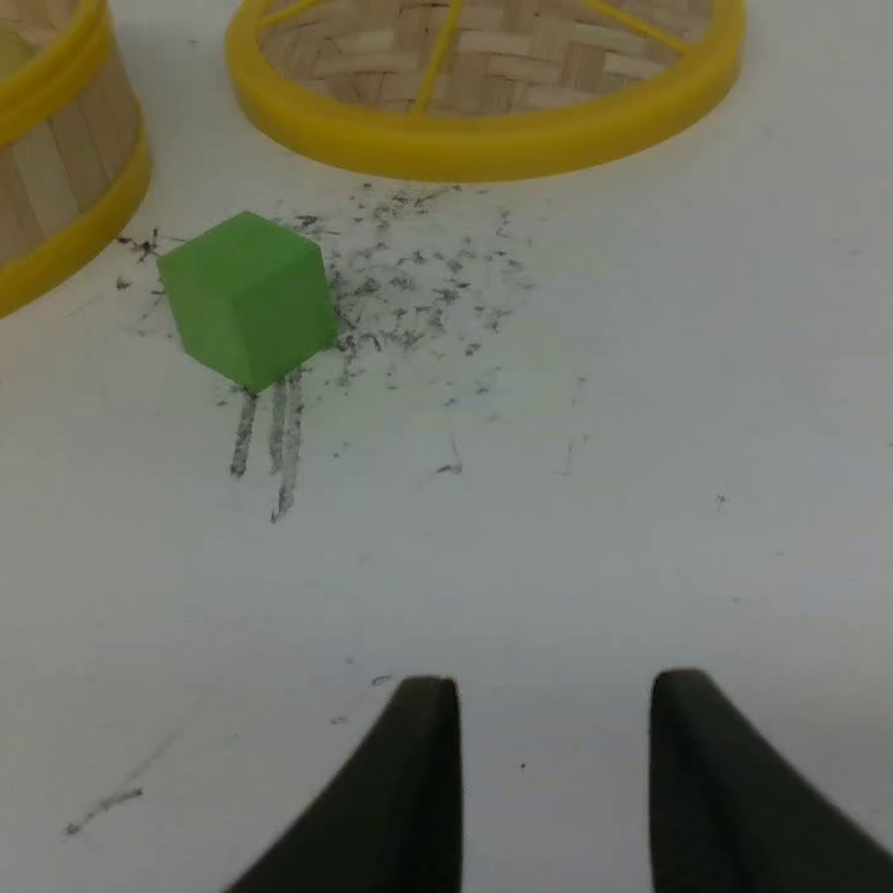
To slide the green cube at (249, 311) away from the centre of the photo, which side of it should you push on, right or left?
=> right
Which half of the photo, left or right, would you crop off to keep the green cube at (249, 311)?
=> right
